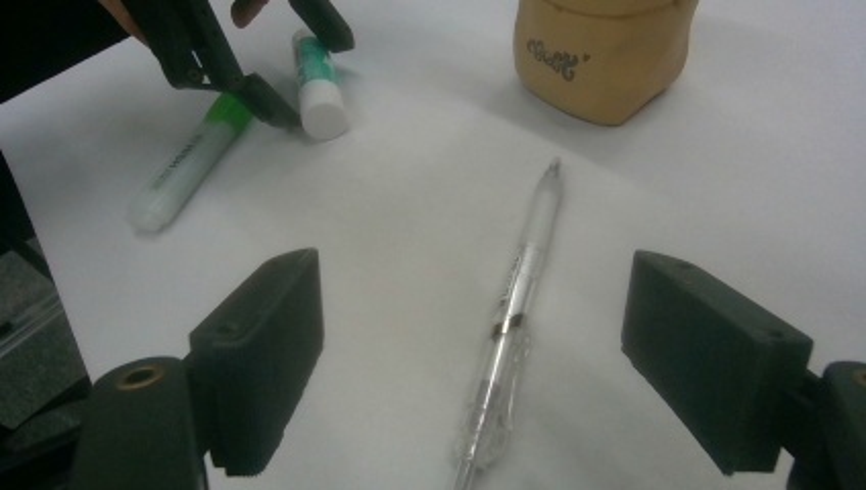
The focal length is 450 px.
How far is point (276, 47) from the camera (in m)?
0.34
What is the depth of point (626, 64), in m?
0.19
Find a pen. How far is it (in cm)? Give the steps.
Pixel: (166, 192)
Edge pixels: (175, 155), (204, 178)
Apparent size = √((204 - 175)² + (178 - 155)²) = 37 px
True size ≈ 2.1 cm
Distance = focal length · true size / apparent size = 450 · 2.1 / 37 = 25.5 cm
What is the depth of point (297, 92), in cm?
30.3
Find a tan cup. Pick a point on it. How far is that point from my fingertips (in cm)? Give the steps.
Where the fingertips would meet: pixel (467, 271), depth ≈ 11.2 cm
Tan cup: pixel (599, 47), depth ≈ 19.2 cm
Forward = object depth - fingertip depth = 19.2 - 11.2 = 8.0 cm
Right of the fingertips ≈ 6.4 cm
Down from the fingertips ≈ -9.2 cm
Distance = √(forward² + right² + down²) = √(8.0² + 6.4² + (-9.2)²) = 13.8 cm
